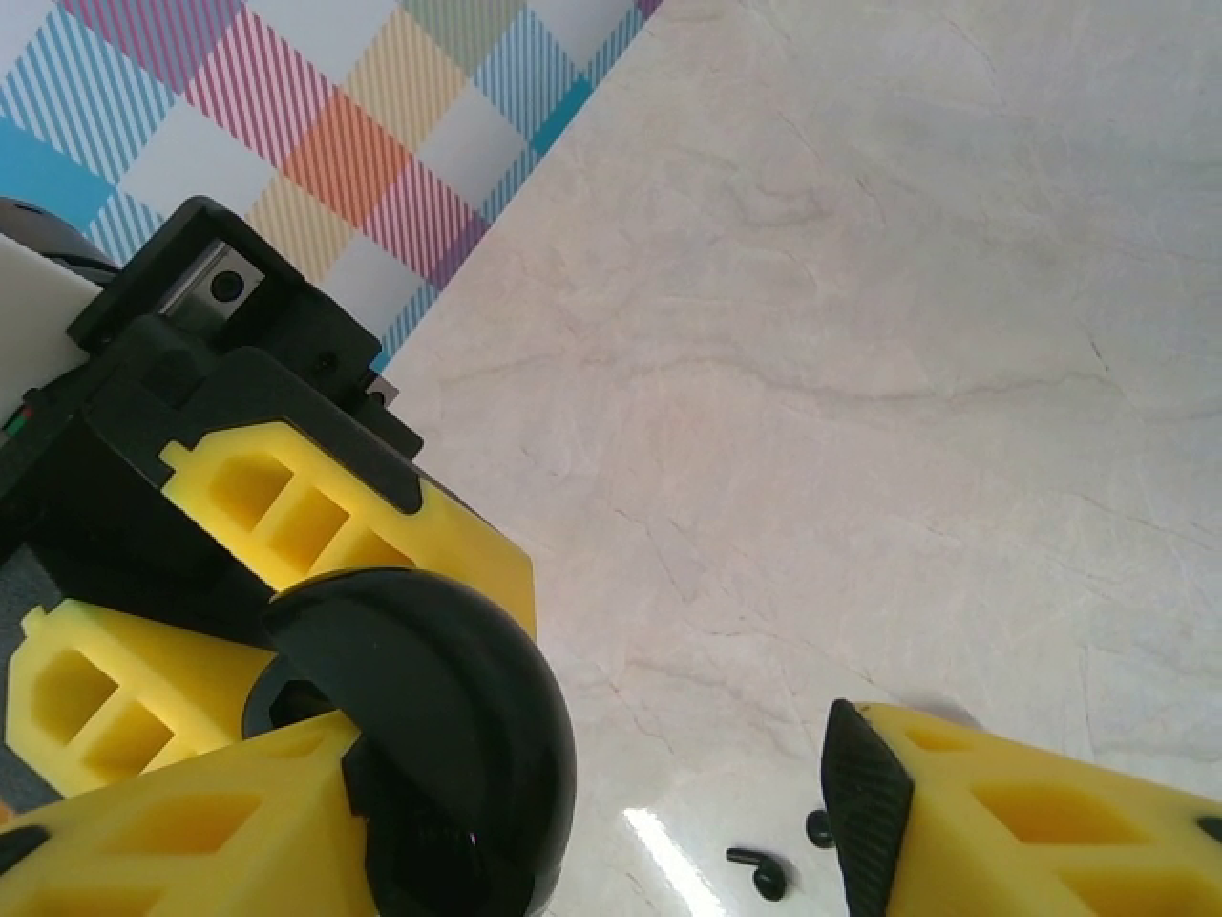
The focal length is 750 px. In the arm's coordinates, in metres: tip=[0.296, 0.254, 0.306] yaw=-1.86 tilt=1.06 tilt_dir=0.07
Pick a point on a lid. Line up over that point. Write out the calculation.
Lid: at (449, 717)
Spot straight below the gripper: (613, 744)
Gap right in the image ≈ -0.007 m
Gap up in the image ≈ 0.000 m
Image right, in the arm's axes = (cos(yaw), sin(yaw)) = (cos(-1.86), sin(-1.86)) = (-0.285, -0.958)
Image up, in the arm's axes = (-sin(yaw), cos(yaw)) = (0.958, -0.285)
Move = gap right × image right + gap up × image up = -0.007 × (-0.285, -0.958) + 0.000 × (0.958, -0.285) = (0.002, 0.007) m
New position = tip + move = (0.296, 0.254) + (0.002, 0.007) = (0.298, 0.261) m
Distance to move = √(0.002² + 0.007²) = 0.007 m
Already lined up (within 0.02 m)? 0.007 < 0.02, so yes
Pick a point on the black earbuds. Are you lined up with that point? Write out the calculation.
Black earbuds: at (768, 875)
Spot straight below the gripper: (613, 744)
Gap right in the image ≈ -0.098 m (measured parallel to the ground, though from here the point appears right of the landing spot)
Gap up in the image ≈ -0.017 m
Image right, in the arm's axes = (cos(yaw), sin(yaw)) = (cos(-1.86), sin(-1.86)) = (-0.285, -0.958)
Image up, in the arm's axes = (-sin(yaw), cos(yaw)) = (0.958, -0.285)
Move = gap right × image right + gap up × image up = -0.098 × (-0.285, -0.958) + (-0.017) × (0.958, -0.285) = (0.012, 0.099) m
New position = tip + move = (0.296, 0.254) + (0.012, 0.099) = (0.308, 0.353) m
Distance to move = √(0.012² + 0.099²) = 0.100 m
Lined up (within 0.02 m)? 0.100 ≥ 0.02, so no
